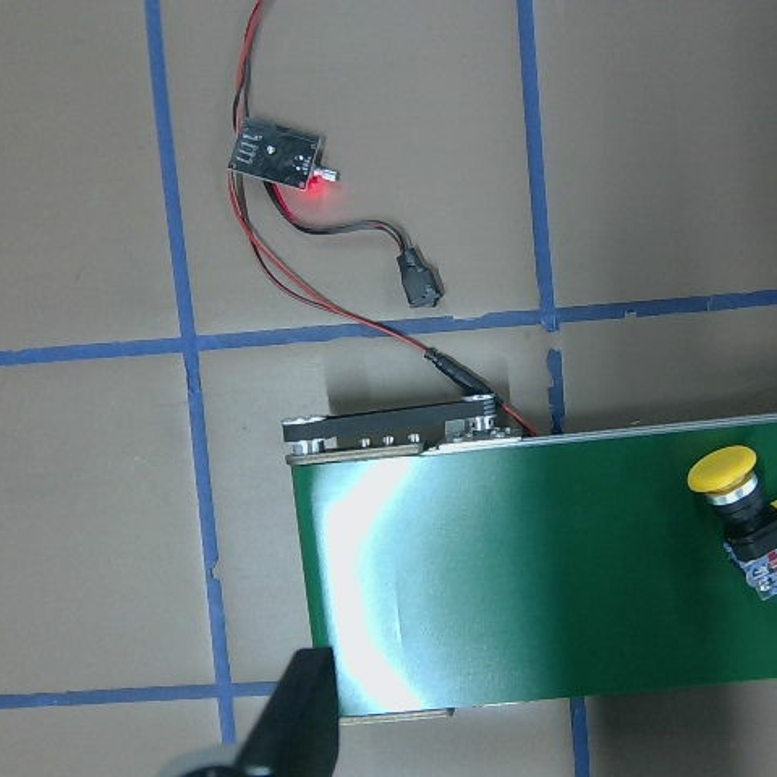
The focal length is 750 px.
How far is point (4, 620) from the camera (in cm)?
51.7
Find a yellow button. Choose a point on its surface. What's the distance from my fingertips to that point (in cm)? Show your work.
Where the fingertips would meet: at (559, 660), depth ≈ 16.0 cm
Yellow button: at (721, 470), depth ≈ 41.2 cm
Ahead = object depth - fingertip depth = 41.2 - 16.0 = 25.2 cm
Right of the fingertips ≈ 10.8 cm
Down from the fingertips ≈ -1.4 cm
Straight-line distance = √(ahead² + right² + down²) = √(25.2² + 10.8² + (-1.4)²) = 27.5 cm
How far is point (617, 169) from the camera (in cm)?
48.2
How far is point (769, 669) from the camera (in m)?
0.428
